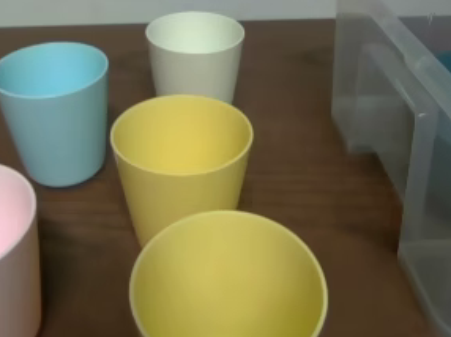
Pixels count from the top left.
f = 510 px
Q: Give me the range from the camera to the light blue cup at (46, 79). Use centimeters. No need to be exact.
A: ~36cm.
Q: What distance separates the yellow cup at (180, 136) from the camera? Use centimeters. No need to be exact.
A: ~32cm.
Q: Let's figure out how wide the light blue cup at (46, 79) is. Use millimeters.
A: ~66mm.
